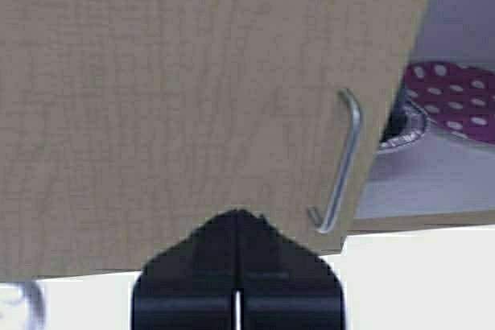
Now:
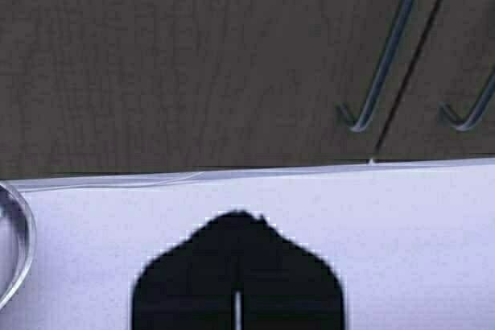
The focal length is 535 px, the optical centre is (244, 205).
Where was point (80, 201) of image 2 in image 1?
[94, 277]
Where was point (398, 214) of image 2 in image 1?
[394, 283]
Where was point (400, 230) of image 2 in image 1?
[396, 299]
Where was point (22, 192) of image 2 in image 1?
hidden
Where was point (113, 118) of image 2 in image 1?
[116, 229]
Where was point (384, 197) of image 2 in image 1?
[380, 266]
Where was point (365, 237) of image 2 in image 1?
[362, 306]
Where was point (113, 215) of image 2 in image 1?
[124, 289]
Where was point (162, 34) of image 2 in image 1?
[155, 163]
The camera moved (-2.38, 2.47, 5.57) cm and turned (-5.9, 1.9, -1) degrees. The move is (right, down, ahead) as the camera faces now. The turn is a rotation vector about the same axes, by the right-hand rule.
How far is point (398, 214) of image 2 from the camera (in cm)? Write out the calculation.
Match in image 1: (394, 283)
Lens distortion: small
With the camera's turn undone = (394, 283) rotated by (5.9, -1.9, 1) degrees = (373, 229)
Shift in x = 373 − 398 = -25 px
Pixels from centre = 373 − 244 = 129 px
Depth = (focal length × move right − pixels from centre × move ahead) ÷ shift = (535 × (-2.38) − 129 × 5.57) ÷ (-25) = (-1273.3 − 718.53) ÷ (-25) = -1991.83 ÷ (-25) = 79.7 cm
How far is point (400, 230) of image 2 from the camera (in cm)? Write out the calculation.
Match in image 1: (396, 299)
Lens distortion: small
With the camera's turn undone = (396, 299) rotated by (5.9, -1.9, 1) degrees = (374, 245)
Shift in x = 374 − 400 = -26 px
Pixels from centre = 374 − 244 = 130 px
Depth = (focal length × move right − pixels from centre × move ahead) ÷ shift = (535 × (-2.38) − 130 × 5.57) ÷ (-26) = (-1273.3 − 724.1) ÷ (-26) = -1997.4 ÷ (-26) = 76.8 cm
